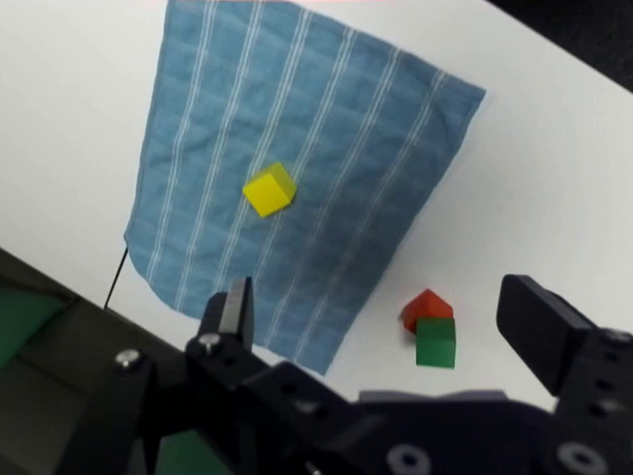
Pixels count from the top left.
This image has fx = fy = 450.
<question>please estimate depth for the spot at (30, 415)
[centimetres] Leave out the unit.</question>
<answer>152.4</answer>
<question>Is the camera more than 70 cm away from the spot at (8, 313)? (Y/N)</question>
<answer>Y</answer>
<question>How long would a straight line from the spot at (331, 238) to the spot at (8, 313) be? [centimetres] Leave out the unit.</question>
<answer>98.6</answer>
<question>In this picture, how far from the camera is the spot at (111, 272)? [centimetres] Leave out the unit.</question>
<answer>79.9</answer>
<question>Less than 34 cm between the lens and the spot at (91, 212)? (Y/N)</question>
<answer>N</answer>
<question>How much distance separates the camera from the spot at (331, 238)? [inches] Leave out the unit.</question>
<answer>26.1</answer>
